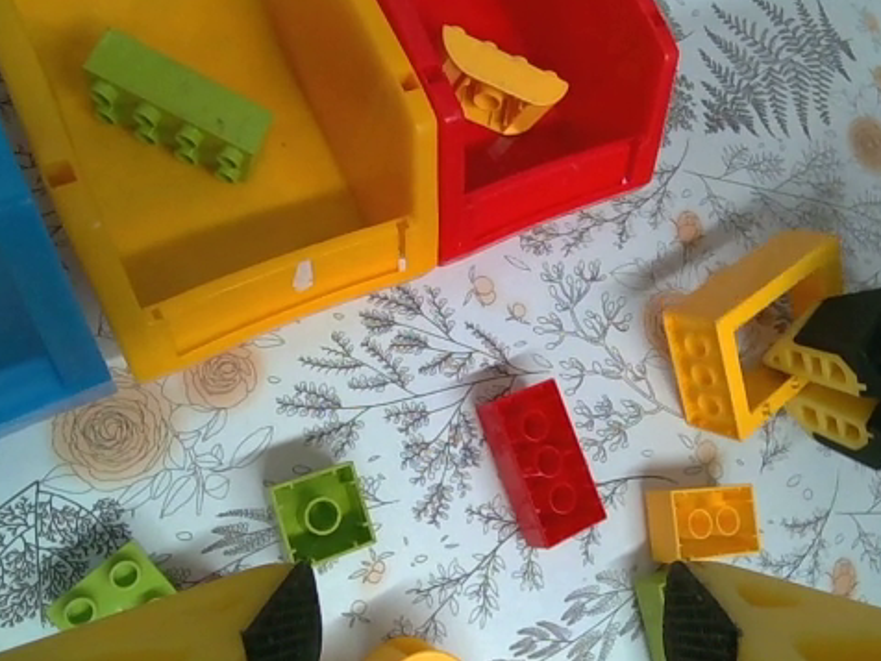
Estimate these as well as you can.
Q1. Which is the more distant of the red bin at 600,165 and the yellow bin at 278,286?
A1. The red bin.

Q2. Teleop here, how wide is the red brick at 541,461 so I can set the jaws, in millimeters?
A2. Approximately 37mm.

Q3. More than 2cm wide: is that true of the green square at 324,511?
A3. Yes.

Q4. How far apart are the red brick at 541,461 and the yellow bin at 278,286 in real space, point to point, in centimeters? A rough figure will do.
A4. Approximately 13cm.

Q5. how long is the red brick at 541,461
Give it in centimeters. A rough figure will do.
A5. Approximately 7cm.

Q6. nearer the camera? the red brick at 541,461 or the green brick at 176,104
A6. The green brick.

